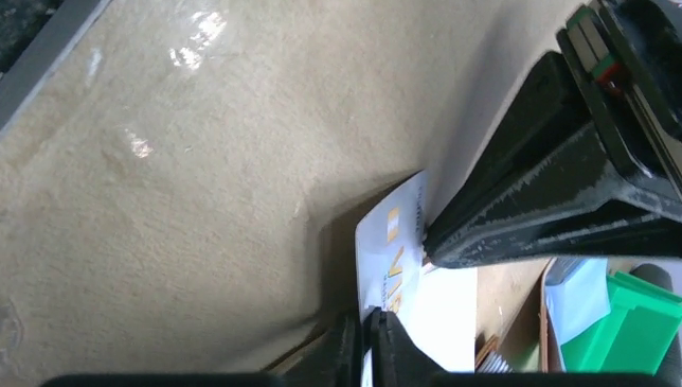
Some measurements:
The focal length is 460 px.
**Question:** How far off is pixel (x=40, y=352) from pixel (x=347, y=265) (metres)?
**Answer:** Approx. 0.087 metres

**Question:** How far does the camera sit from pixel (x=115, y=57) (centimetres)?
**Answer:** Approx. 8.7 centimetres

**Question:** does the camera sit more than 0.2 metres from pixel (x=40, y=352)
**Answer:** No

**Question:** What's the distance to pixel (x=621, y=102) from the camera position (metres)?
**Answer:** Approx. 0.114 metres

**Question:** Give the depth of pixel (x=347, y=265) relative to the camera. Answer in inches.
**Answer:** Approx. 6.1 inches

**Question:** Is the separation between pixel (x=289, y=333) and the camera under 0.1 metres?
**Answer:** No

